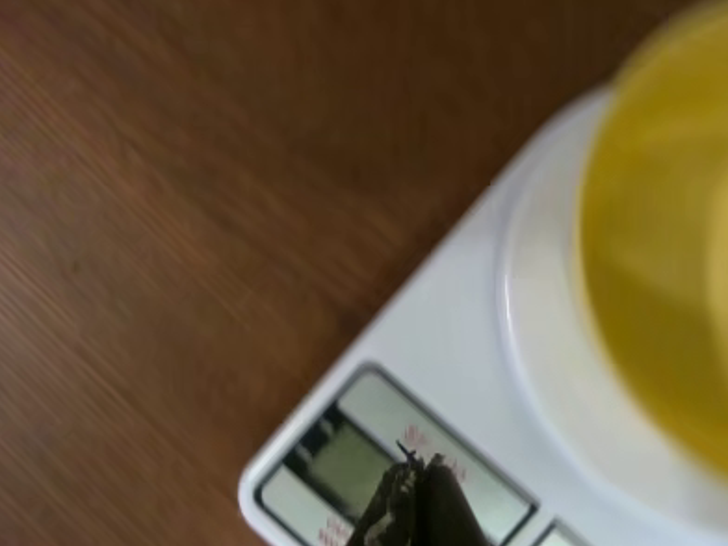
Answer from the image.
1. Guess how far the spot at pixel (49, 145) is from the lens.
Around 222 millimetres
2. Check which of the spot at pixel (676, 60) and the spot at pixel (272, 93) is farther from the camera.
The spot at pixel (272, 93)
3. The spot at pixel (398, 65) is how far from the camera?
Around 223 millimetres
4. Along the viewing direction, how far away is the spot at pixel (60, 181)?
Around 220 millimetres
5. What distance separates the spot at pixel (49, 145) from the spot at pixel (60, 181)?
Around 14 millimetres
